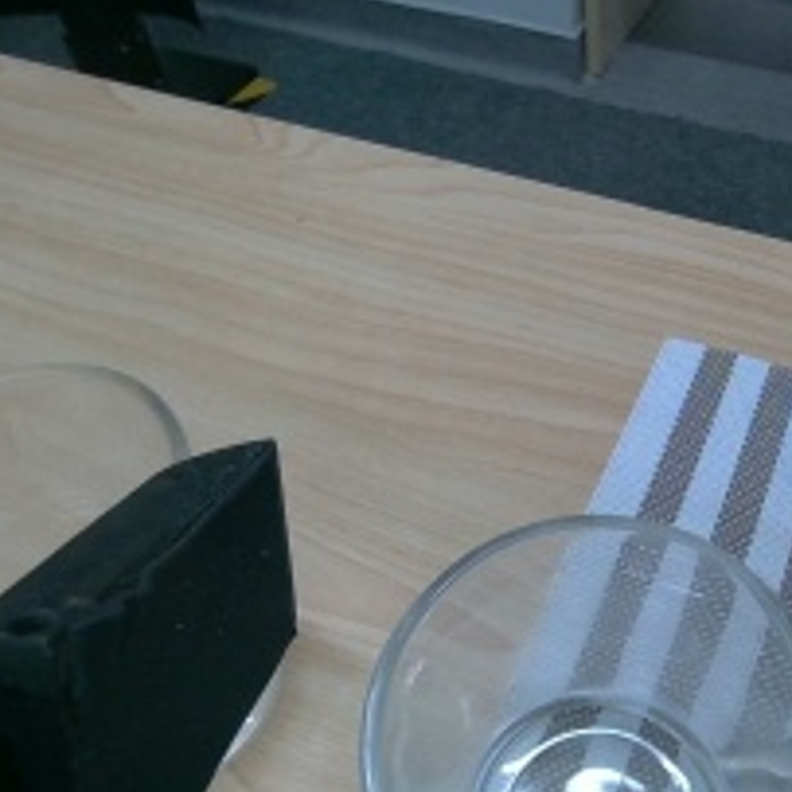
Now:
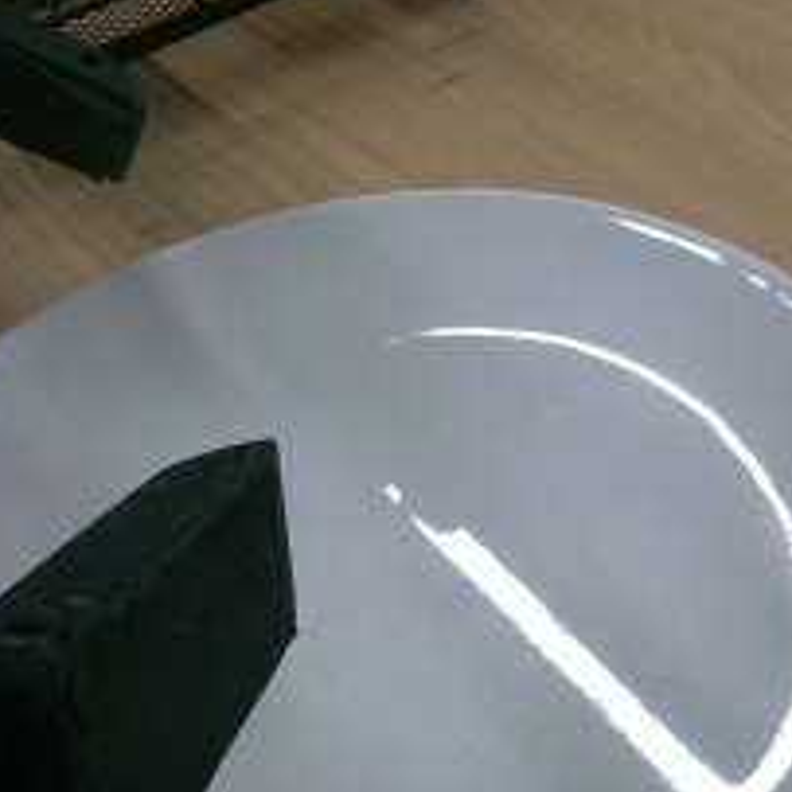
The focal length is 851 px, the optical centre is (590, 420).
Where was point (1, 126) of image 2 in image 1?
moved
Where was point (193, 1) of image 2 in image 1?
out of view
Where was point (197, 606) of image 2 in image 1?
on the gripper
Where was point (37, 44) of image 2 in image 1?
moved
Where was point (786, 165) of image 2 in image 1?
out of view
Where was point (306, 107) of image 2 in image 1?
out of view
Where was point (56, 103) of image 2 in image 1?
moved
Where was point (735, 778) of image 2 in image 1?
out of view
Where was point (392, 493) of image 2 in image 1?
out of view
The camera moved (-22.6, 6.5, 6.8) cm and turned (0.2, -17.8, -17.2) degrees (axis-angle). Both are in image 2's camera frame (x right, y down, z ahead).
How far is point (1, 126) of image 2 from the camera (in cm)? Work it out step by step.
In image 1: it moved, so can't triangulate
Depth by eye ≈ 15.7 cm
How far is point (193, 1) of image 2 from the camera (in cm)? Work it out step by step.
In image 1: out of view, so can't triangulate
Depth by eye ≈ 24.0 cm
